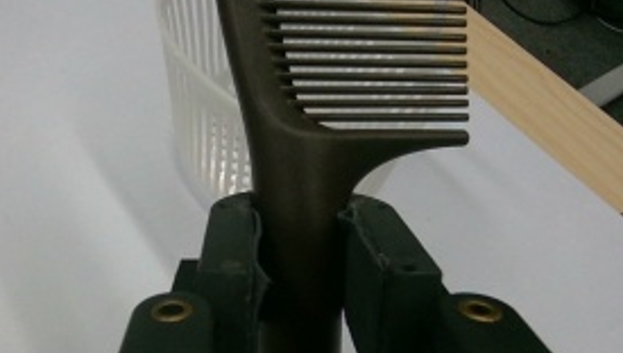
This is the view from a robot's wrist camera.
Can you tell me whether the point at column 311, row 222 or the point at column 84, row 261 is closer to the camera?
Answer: Going with the point at column 311, row 222.
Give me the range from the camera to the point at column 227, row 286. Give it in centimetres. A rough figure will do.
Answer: Somewhere near 7 cm.
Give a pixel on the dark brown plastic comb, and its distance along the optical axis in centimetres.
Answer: column 345, row 59, 10 cm
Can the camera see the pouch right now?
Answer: no
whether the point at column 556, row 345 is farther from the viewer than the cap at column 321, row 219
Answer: I can't find the cap in this picture.
